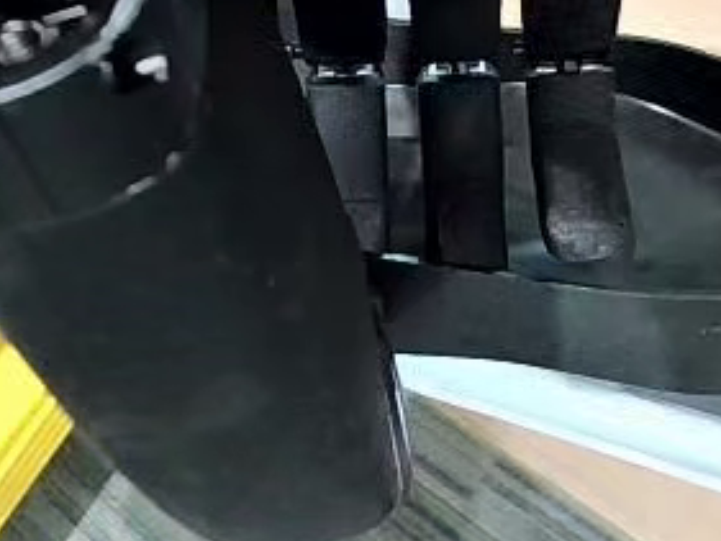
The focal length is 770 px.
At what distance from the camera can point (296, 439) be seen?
8.2 cm

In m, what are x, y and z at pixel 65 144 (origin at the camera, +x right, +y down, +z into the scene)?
(-0.020, -0.009, 0.052)

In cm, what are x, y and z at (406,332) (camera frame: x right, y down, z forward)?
(0.7, 0.9, 11.3)

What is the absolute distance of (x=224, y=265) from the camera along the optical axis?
64 mm

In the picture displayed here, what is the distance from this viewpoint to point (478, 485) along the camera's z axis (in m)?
0.771

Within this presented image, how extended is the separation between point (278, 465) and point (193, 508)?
0.47 inches

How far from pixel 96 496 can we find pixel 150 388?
0.934 meters

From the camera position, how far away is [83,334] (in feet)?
0.213

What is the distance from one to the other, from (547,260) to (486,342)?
2.4 centimetres

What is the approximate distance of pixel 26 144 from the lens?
2.01 inches

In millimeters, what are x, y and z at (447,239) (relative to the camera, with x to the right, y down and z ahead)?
(13, -5, 118)

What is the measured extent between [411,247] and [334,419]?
0.144ft

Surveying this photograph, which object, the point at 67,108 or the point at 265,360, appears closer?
the point at 67,108

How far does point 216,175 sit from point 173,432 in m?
0.028

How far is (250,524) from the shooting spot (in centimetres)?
9.0

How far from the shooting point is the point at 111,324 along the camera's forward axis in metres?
0.065

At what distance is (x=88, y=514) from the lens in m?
0.922

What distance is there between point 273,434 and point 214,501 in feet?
0.039

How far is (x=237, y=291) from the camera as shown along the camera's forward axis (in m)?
0.066

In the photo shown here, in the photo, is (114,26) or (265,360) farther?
(265,360)
